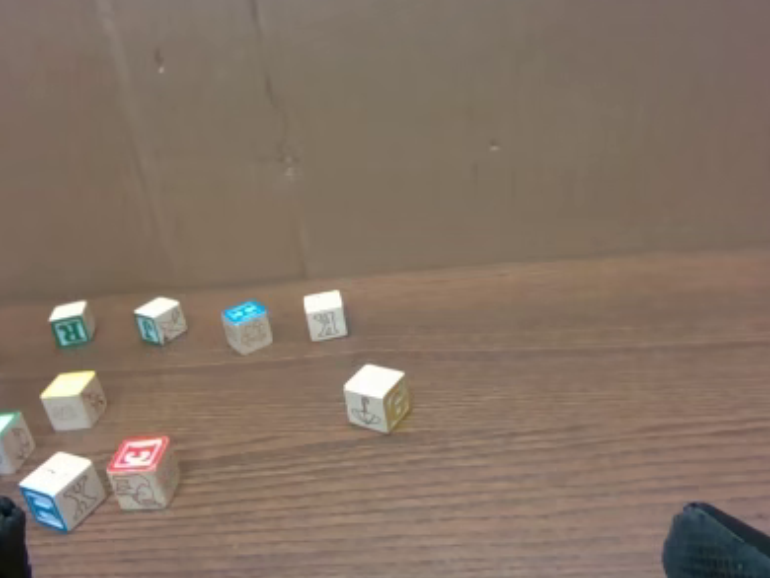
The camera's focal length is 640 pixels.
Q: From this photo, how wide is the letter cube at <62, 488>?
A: About 4.1cm
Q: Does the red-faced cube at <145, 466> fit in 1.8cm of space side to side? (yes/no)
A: No
